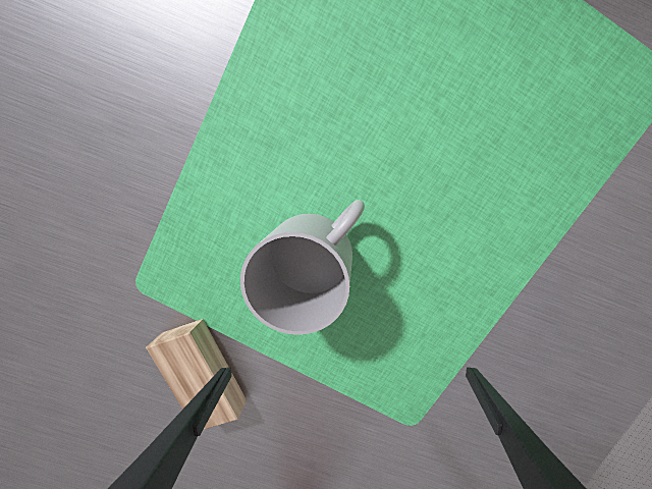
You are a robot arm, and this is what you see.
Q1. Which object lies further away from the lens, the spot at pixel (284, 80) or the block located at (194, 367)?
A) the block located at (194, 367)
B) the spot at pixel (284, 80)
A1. A

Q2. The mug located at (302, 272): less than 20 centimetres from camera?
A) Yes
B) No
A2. B

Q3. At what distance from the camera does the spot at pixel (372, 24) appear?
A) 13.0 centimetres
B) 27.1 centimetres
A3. B

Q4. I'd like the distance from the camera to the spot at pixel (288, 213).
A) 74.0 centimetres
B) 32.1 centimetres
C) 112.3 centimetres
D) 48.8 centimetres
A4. B

